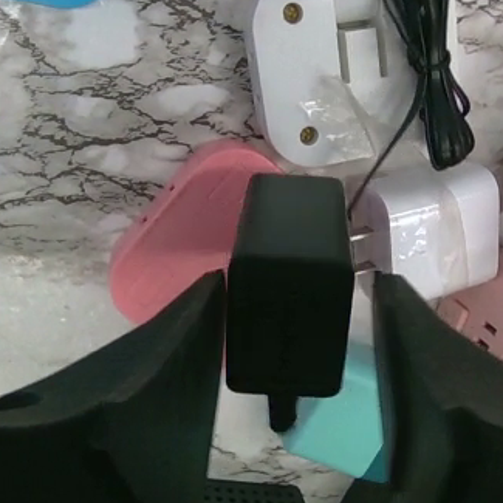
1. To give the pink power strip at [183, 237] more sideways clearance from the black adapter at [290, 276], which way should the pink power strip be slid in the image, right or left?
left
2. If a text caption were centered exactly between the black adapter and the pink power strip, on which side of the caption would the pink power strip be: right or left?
left
